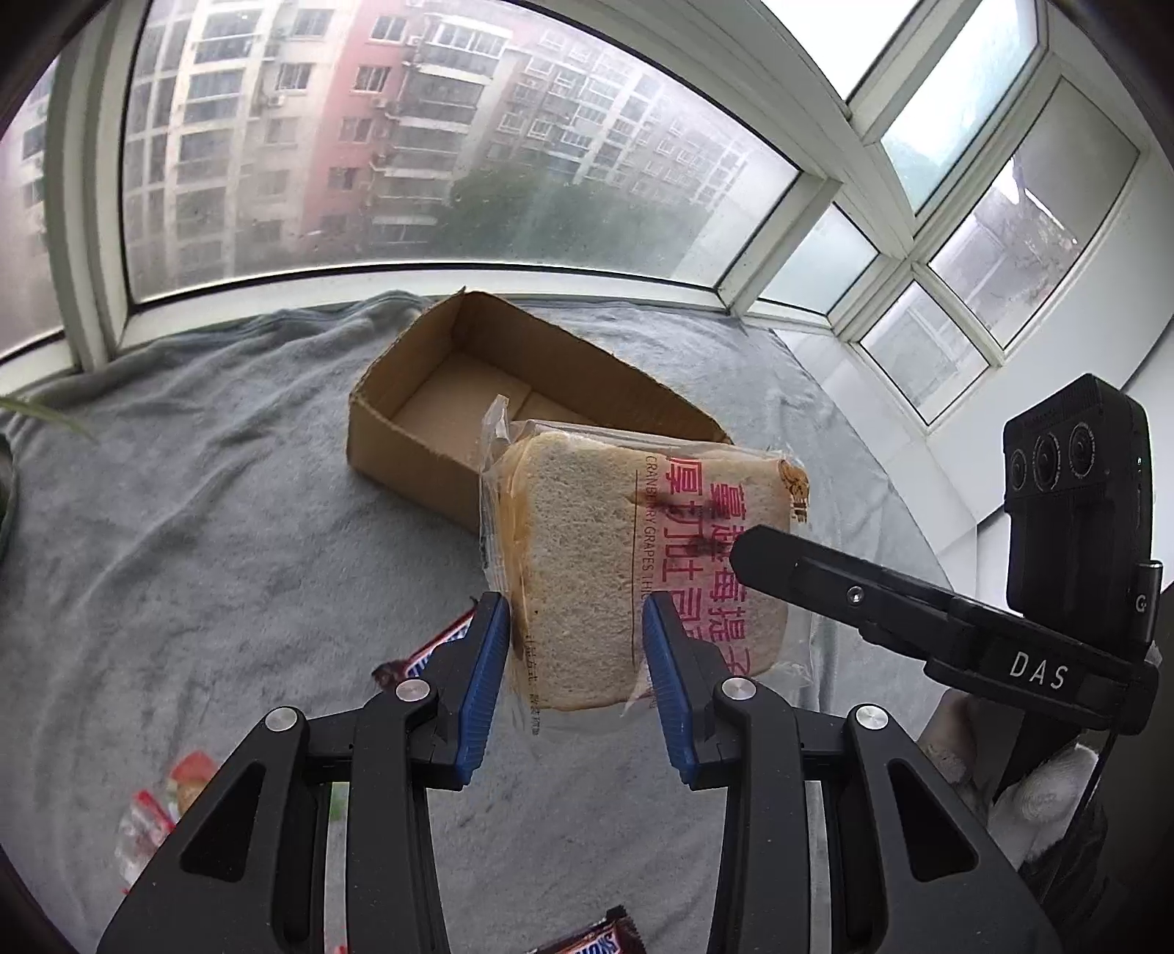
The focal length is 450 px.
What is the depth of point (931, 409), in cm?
105.6
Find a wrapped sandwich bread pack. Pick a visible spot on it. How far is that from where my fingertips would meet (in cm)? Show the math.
Where the fingertips would meet: pixel (577, 605), depth ≈ 13.1 cm
Wrapped sandwich bread pack: pixel (646, 558), depth ≈ 12.4 cm
Forward = object depth - fingertip depth = 12.4 - 13.1 = -0.7 cm
Right of the fingertips ≈ 1.9 cm
Down from the fingertips ≈ -1.5 cm
Total distance = √(forward² + right² + down²) = √((-0.7)² + 1.9² + (-1.5)²) = 2.5 cm
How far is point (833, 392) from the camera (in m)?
0.788
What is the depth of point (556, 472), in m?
0.120
